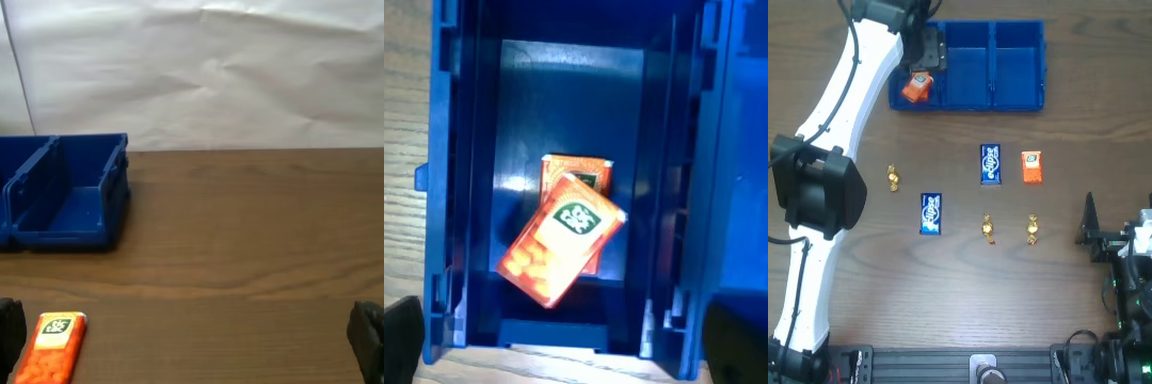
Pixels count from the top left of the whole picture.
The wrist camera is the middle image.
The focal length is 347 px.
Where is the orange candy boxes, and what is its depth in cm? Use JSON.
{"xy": [562, 245], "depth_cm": 15.4}
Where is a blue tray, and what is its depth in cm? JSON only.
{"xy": [445, 160], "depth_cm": 10.8}
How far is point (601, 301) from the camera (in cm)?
18.4
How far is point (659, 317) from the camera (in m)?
0.14
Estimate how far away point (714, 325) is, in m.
0.08
